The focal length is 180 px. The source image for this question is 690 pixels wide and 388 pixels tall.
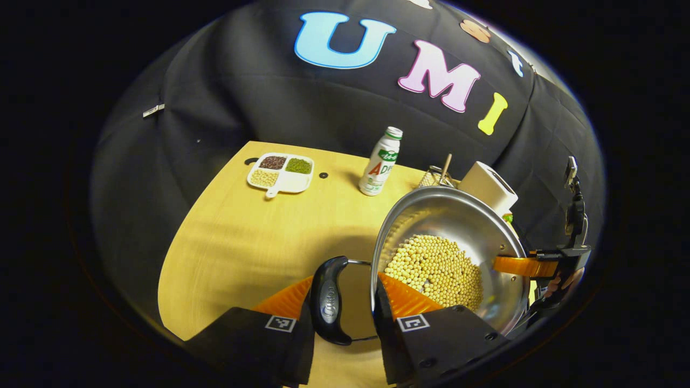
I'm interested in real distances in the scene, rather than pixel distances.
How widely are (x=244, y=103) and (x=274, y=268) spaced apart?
1.856 ft

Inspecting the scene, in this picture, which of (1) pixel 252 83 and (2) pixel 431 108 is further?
(2) pixel 431 108

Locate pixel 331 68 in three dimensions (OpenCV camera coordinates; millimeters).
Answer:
(-45, -474, 409)

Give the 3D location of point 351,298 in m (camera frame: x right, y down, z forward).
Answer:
(0.010, 0.188, 0.239)

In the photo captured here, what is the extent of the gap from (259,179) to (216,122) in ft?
1.174

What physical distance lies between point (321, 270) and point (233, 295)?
20.1 centimetres

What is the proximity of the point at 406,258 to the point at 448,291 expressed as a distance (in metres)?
0.093

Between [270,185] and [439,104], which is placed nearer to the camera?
[270,185]

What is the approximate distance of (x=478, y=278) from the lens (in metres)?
0.198

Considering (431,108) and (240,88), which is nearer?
(240,88)

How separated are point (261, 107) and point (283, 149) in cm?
19.1

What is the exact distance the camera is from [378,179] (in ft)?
1.386

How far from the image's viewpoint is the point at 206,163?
52.2 cm

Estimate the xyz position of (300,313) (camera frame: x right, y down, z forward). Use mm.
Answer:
(-26, 76, 76)

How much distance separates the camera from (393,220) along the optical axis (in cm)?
16.5

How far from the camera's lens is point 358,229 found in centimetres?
36.4

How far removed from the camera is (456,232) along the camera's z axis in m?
0.244

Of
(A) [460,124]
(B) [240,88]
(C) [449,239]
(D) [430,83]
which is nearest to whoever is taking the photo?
(C) [449,239]

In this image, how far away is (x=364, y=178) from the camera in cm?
44.3

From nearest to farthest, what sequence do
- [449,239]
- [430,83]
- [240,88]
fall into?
1. [449,239]
2. [240,88]
3. [430,83]

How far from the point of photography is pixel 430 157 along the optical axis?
703 millimetres

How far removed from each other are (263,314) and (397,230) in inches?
7.01

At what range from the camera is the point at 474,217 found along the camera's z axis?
226 mm
